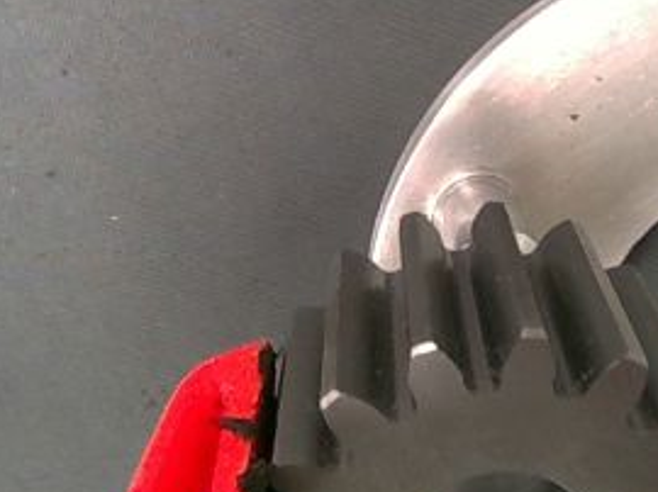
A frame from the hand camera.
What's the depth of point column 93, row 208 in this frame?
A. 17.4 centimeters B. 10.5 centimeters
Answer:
A
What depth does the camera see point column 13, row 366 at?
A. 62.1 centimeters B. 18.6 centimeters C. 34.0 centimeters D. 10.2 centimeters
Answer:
B
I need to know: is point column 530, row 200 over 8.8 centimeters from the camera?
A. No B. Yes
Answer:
B
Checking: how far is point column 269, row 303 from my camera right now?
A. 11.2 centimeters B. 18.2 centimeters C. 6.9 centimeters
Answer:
B
